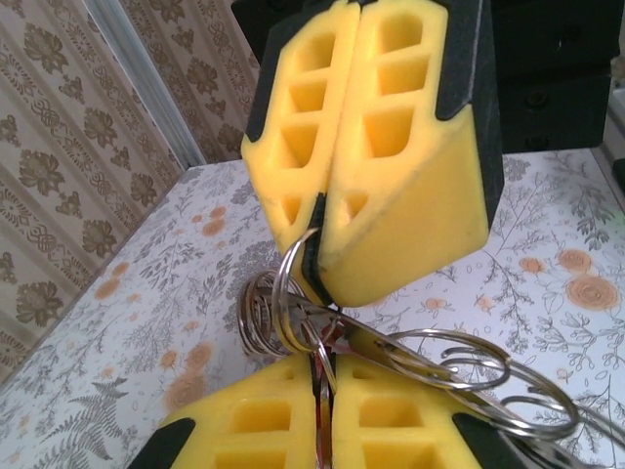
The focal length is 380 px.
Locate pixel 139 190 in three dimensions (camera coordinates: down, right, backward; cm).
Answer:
(-8.9, -34.7, -74.5)

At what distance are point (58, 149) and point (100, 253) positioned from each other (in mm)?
180

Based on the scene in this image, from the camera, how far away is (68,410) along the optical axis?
41.5 cm

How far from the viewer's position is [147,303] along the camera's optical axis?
0.514m

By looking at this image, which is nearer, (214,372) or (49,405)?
(214,372)

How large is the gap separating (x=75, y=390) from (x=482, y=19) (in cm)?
52.5

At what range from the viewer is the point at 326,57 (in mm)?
91

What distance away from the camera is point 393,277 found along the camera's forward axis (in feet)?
0.249

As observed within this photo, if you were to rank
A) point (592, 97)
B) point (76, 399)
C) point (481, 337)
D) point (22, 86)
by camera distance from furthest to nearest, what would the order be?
1. point (22, 86)
2. point (76, 399)
3. point (481, 337)
4. point (592, 97)

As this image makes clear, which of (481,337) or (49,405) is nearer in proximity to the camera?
(481,337)

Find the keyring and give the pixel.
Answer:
(262,315)

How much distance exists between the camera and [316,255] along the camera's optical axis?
2.75 inches

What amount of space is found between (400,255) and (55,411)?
0.501m

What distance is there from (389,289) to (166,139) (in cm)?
84.1

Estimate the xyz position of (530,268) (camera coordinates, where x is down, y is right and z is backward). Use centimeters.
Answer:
(3.3, 21.4, -37.7)

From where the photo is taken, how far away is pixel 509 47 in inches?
4.02

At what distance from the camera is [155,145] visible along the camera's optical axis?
79.2cm

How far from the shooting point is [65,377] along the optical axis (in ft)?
1.489
